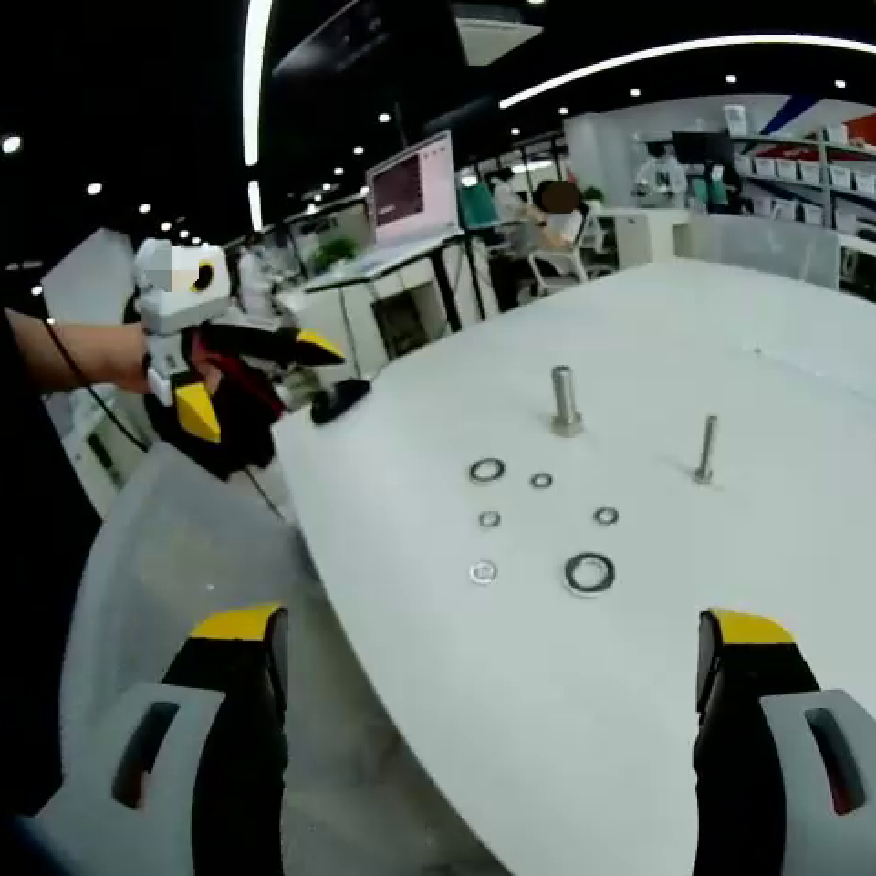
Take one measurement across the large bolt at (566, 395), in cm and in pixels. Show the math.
Real size ≈ 6.6 cm
Endpoints: (566, 367), (566, 435)
Size in the image = 435 − 367 = 68 px
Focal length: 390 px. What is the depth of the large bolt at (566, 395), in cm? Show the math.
Depth = focal length × real size / size in the image = 390 × 6.6 / 68 = 37.9 cm
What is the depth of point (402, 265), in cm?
69.1
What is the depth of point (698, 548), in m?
0.233
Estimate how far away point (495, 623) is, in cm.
22.9
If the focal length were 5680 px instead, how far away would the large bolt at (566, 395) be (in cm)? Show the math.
Depth = focal length × real size / size in the image = 5680 × 6.6 / 68 = 551.3 cm
